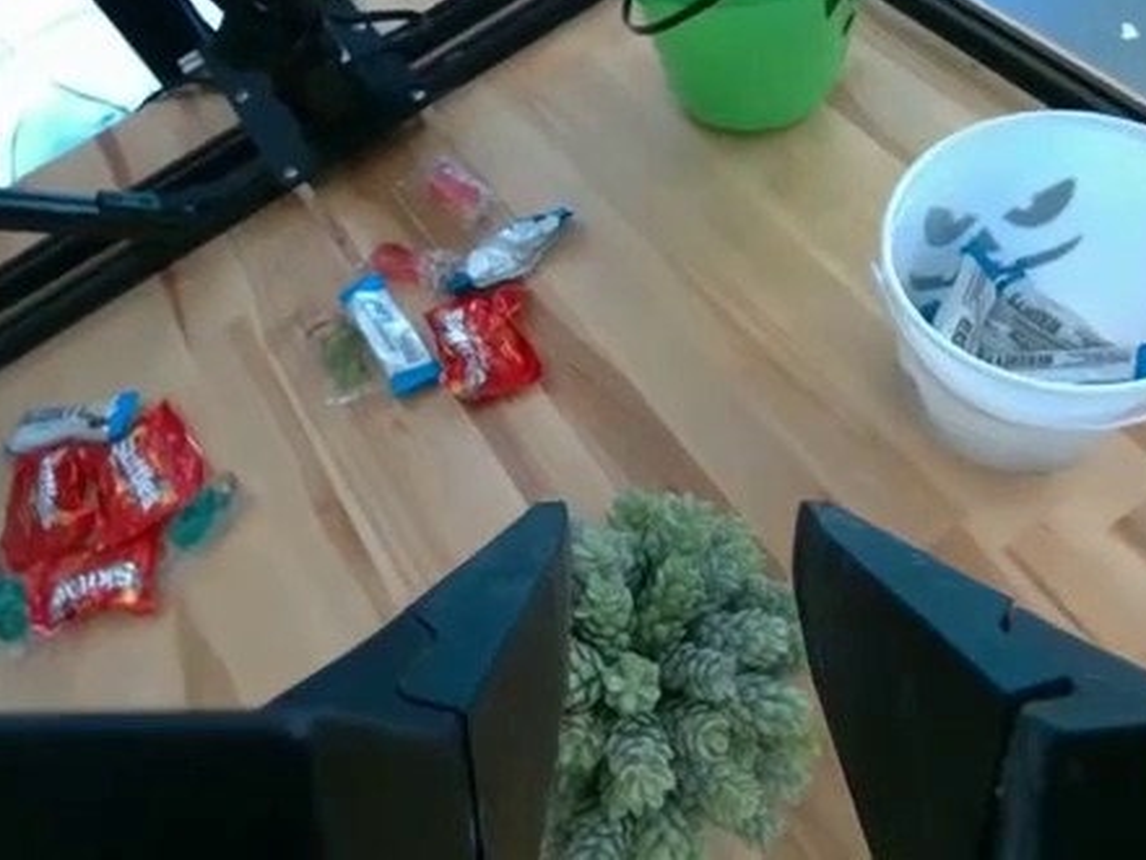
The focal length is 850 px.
Suppose the red candy at (48, 531) gets nudged to the left in the picture; would it end up more centred?

no

In image terms, which way, left or right, should the gripper shift to go from the red wrapper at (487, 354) over to the red candy at (48, 531)?

left

